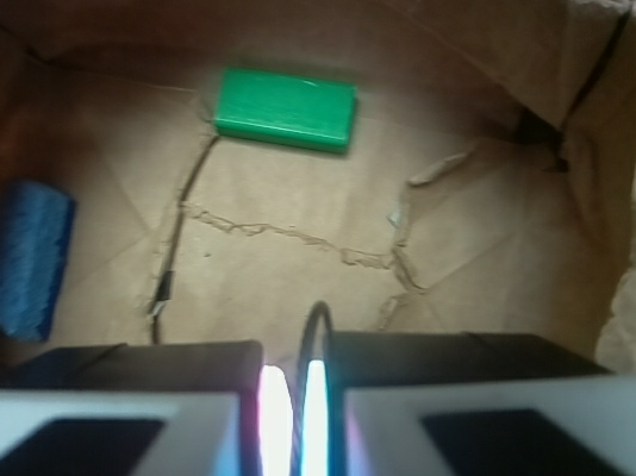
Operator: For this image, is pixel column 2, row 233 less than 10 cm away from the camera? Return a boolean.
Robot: false
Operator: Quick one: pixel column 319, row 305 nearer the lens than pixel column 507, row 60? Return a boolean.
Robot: false
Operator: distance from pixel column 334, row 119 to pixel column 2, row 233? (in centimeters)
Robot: About 15.5 cm.
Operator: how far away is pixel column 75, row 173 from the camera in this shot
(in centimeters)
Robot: Close to 18.0 cm.
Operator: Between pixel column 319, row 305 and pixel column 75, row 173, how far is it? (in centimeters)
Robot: Roughly 13.5 cm.
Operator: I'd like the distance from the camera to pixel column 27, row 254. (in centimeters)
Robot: Approximately 15.6 cm.
